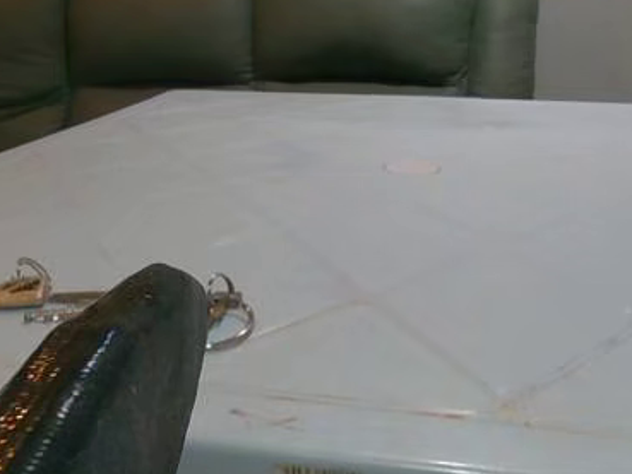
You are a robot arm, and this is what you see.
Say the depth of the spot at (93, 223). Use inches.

Somewhere near 18.7 in.

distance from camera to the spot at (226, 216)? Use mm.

About 490 mm from the camera.

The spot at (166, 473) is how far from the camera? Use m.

The spot at (166, 473) sits about 0.084 m away.

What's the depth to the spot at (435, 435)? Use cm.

It's 24.9 cm away.

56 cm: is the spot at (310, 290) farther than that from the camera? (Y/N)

N

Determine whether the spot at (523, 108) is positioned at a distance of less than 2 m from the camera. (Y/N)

Y

